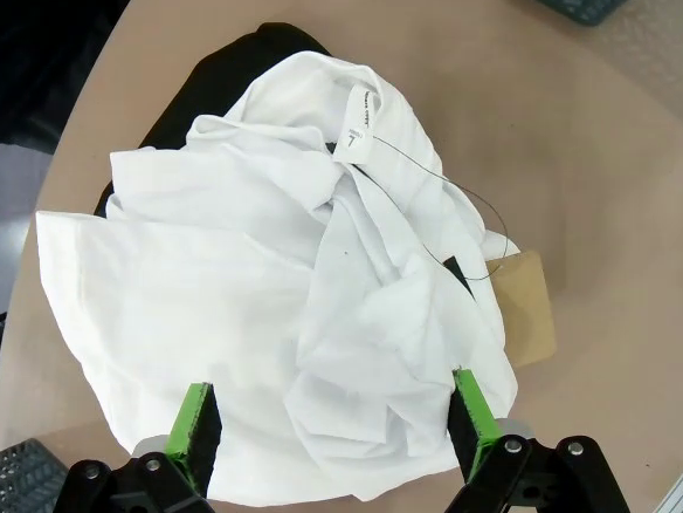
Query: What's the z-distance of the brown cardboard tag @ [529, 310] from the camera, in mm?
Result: 198 millimetres
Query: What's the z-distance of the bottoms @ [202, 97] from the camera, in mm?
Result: 228 millimetres
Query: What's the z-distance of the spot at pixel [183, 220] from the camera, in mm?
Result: 159 millimetres
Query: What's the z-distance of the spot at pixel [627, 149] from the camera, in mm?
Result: 231 millimetres
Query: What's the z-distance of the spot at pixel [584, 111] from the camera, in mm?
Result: 234 millimetres
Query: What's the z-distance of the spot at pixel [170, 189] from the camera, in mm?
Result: 164 millimetres
